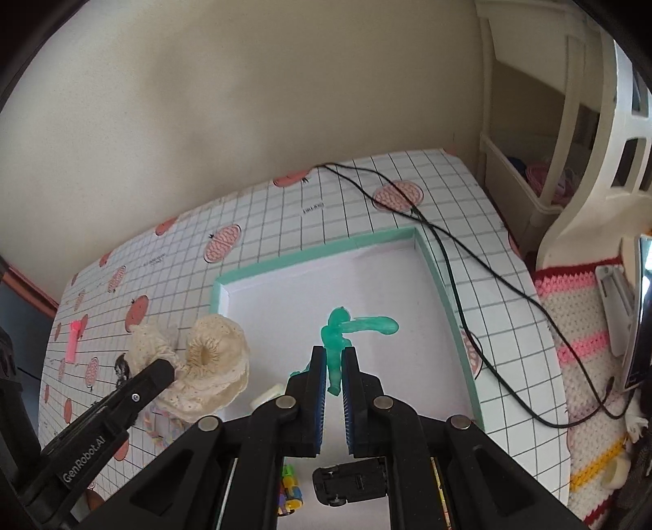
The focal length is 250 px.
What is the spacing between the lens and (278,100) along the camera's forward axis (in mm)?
322

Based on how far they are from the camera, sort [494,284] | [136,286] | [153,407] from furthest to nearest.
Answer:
[136,286]
[153,407]
[494,284]

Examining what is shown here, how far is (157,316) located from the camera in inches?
12.31

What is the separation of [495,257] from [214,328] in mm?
281

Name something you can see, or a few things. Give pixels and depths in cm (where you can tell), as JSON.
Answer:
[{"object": "black cable", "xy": [469, 260]}, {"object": "small black toy car", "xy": [350, 481], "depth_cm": 14.2}, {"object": "pink stick", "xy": [74, 340]}]

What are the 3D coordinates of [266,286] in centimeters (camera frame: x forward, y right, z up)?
(28.0, -7.3, 0.1)

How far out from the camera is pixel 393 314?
22.8 centimetres

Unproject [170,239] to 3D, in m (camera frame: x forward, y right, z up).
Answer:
(0.406, -0.308, 0.094)

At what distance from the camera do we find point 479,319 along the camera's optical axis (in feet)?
0.675

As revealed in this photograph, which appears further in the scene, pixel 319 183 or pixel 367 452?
pixel 319 183

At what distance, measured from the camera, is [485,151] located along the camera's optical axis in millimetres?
349

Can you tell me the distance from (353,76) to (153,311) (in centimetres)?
48.4

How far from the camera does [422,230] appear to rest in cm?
27.0

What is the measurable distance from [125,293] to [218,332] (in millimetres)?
374

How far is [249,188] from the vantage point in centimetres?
40.2

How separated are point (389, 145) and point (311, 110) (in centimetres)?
15.4

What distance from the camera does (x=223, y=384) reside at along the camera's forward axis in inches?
6.21

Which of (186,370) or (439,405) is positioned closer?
(186,370)
